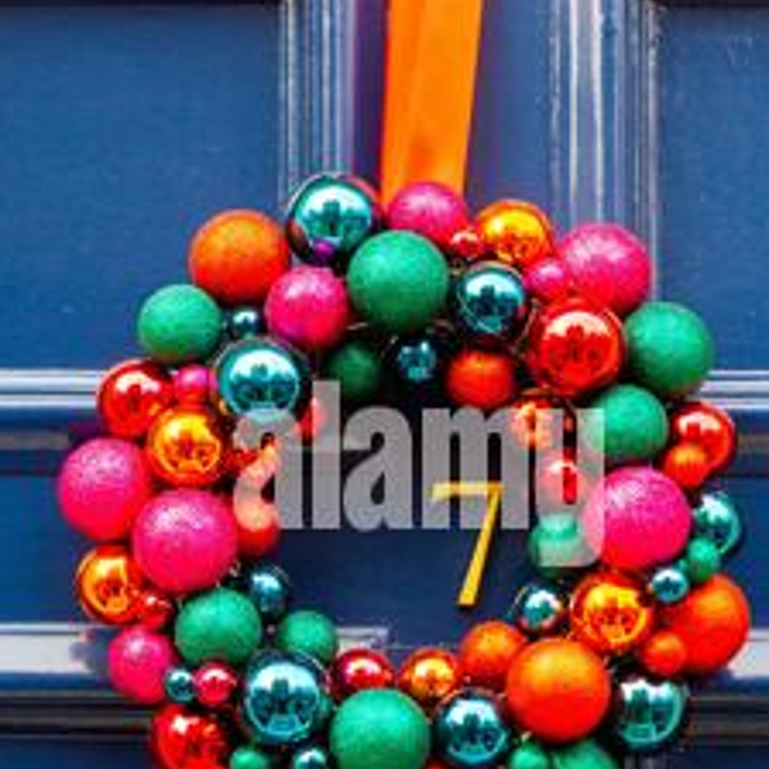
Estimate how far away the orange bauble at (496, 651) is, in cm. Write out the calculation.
Edges: (504, 621), (471, 683)
Physical span ≈ 3.7 cm
Span in the image = √((504 − 471)² + (683 − 621)²) = 70 px
Focal length ≈ 2210 px
Distance = focal length × physical span / span in the image = 2210 × 3.7 / 70 = 116.8 cm
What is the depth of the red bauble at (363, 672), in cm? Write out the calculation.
Edges: (333, 674), (393, 674)
Physical span ≈ 3.1 cm
Span in the image = 393 − 333 = 60 px
Distance = focal length × physical span / span in the image = 2210 × 3.1 / 60 = 114.2 cm
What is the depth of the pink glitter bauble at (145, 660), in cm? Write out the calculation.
Edges: (139, 625), (139, 705)
Physical span ≈ 4.1 cm
Span in the image = 705 − 625 = 80 px
Distance = focal length × physical span / span in the image = 2210 × 4.1 / 80 = 113.3 cm
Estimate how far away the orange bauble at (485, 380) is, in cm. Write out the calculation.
Edges: (445, 382), (515, 382)
Physical span ≈ 3.7 cm
Span in the image = 515 − 445 = 70 px
Distance = focal length × physical span / span in the image = 2210 × 3.7 / 70 = 116.8 cm
